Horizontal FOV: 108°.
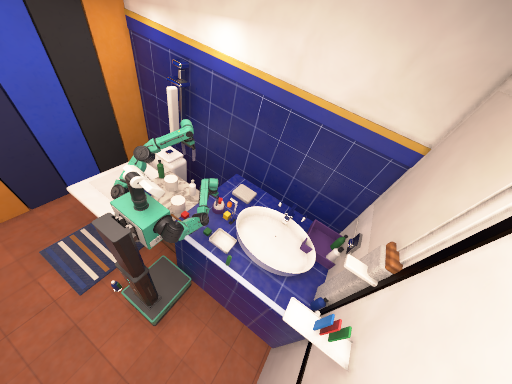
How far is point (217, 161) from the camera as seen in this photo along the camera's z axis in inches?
91.49

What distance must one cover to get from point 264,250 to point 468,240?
3.665ft

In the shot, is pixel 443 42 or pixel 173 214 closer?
pixel 443 42

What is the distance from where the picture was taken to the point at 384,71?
111.9 centimetres

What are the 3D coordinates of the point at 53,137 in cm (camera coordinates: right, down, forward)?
(-209.6, -56.4, 191.5)

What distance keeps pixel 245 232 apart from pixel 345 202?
0.958 metres

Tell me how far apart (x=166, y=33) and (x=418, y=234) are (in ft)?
8.050

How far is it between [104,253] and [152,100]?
6.181ft

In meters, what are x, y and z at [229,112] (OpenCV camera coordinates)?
(-0.265, -0.795, 1.850)

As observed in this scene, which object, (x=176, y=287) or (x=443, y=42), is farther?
(x=176, y=287)

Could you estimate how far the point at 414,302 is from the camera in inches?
25.62

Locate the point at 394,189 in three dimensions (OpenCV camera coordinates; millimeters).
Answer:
(948, -17, 1266)

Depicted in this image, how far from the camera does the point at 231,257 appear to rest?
49.56 inches

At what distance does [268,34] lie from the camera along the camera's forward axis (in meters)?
1.330

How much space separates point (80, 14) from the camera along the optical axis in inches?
63.89

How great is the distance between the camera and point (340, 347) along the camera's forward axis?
0.798m

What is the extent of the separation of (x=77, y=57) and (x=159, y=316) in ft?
8.172

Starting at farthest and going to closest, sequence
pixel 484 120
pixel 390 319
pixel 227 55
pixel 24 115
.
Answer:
pixel 24 115 → pixel 227 55 → pixel 484 120 → pixel 390 319

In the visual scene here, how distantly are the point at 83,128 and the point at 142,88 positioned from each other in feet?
2.698

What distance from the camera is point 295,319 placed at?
828 millimetres

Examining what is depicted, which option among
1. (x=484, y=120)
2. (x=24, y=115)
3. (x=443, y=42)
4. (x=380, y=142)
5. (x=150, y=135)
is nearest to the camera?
(x=484, y=120)

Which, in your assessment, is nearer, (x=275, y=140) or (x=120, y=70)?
(x=275, y=140)

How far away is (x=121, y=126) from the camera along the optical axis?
2431mm
